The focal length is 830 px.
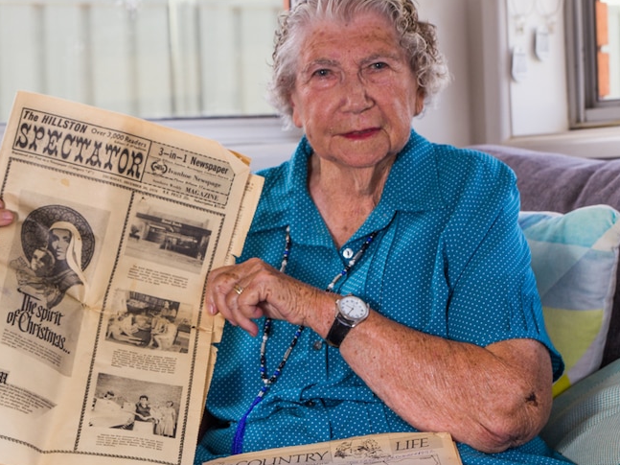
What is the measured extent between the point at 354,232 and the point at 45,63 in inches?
45.6

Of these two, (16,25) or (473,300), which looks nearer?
(473,300)

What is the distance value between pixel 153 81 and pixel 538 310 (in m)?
1.38

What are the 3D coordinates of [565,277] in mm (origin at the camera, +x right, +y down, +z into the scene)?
(429, 76, 1392)

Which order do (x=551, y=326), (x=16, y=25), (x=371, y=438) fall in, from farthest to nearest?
(x=16, y=25)
(x=551, y=326)
(x=371, y=438)

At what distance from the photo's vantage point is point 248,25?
91.5 inches

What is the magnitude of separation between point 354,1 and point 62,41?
3.55 feet

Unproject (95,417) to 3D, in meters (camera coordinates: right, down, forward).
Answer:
(-0.31, 0.27, 1.18)

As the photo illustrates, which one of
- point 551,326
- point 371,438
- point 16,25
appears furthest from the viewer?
point 16,25

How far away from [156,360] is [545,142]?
48.6 inches

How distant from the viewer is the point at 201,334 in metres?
1.22

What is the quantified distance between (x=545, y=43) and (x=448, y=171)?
102cm

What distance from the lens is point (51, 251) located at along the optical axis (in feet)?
3.92

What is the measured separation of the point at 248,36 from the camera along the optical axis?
2.33 metres

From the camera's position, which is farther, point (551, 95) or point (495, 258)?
point (551, 95)

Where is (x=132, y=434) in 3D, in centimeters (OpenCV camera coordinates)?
(-25, 29, 118)

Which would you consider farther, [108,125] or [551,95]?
[551,95]

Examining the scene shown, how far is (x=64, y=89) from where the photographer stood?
215 centimetres

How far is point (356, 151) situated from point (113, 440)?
0.58m

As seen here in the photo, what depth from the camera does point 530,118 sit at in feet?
7.17

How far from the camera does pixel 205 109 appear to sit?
230 centimetres

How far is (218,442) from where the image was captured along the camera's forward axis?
4.31 ft

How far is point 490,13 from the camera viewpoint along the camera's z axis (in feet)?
7.05
